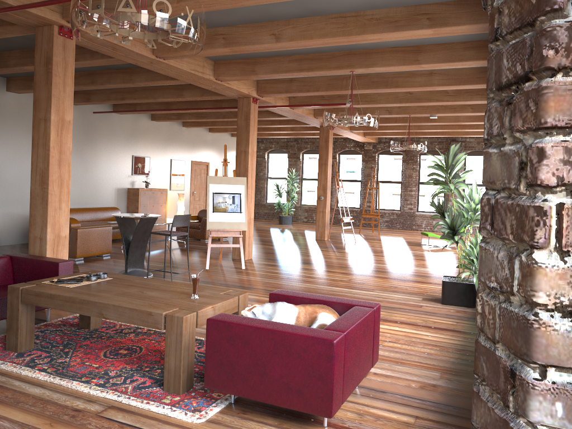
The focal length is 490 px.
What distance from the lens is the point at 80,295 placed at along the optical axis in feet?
12.4

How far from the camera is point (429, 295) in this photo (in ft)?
22.6

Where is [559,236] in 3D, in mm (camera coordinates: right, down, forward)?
(354, 57, 640)

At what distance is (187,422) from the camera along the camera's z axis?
3.00 meters

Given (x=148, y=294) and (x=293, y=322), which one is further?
(x=148, y=294)

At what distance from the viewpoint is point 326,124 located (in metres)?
6.96

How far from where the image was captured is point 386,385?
3674 millimetres

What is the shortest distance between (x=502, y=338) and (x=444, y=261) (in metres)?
10.1

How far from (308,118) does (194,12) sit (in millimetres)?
9145

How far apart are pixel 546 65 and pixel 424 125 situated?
44.7ft

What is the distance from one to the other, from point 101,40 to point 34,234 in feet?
9.77

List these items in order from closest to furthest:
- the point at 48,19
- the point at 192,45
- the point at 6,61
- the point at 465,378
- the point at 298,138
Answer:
the point at 192,45 < the point at 465,378 < the point at 48,19 < the point at 6,61 < the point at 298,138

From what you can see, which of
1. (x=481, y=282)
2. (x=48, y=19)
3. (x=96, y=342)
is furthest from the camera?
(x=48, y=19)

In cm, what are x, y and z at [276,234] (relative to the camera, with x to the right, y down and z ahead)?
(-29, 125, 1451)

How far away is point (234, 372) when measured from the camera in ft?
9.99

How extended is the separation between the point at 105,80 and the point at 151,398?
273 inches

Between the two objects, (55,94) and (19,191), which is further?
(19,191)

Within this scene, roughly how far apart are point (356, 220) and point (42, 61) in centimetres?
1386

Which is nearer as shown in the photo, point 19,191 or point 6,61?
point 6,61

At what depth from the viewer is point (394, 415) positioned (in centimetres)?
320

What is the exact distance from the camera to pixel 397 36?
539 cm

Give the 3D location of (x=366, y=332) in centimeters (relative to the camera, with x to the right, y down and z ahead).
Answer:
(55, 96, 339)

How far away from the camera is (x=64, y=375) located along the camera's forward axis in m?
3.58
